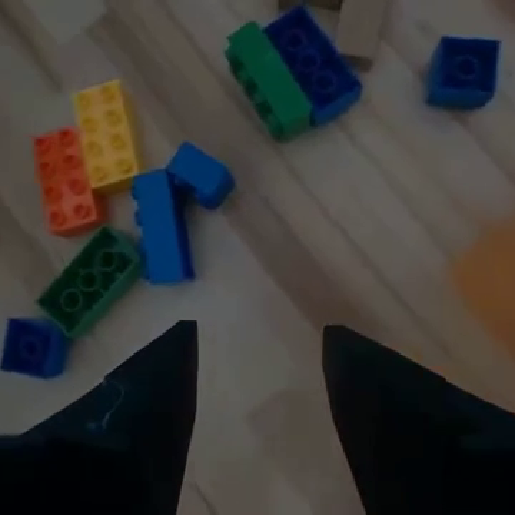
Input: which way does the small blue block at pixel (467, 57) move in the image to get to the green block at pixel (100, 272), up or down?
A) up
B) down
Output: B)
Input: The small blue block at pixel (467, 57) stays where it is. Does the long blue block at pixel (158, 215) need to move up or down in the image to get there?
A) down
B) up
Output: B)
Input: Right or left? Which way must the green block at pixel (100, 272) be moved for it to appear horizontally centred in the photo?
A) left
B) right
Output: B)
Input: Quick one: the green block at pixel (100, 272) narrower than 0.048 m?
A) No
B) Yes
Output: B)
Input: The small blue block at pixel (467, 57) stays put; if you carried the green block at pixel (100, 272) there, would you move it right or left across the image?
A) right
B) left
Output: A)
Input: Keeping the small blue block at pixel (467, 57) where it is, which way must the long blue block at pixel (158, 215) be moved to reach it, right or left?
A) left
B) right
Output: B)
Input: Is the long blue block at pixel (158, 215) narrow enough to go between the gripper's fingers at their full opening of 0.05 m?
A) No
B) Yes
Output: B)
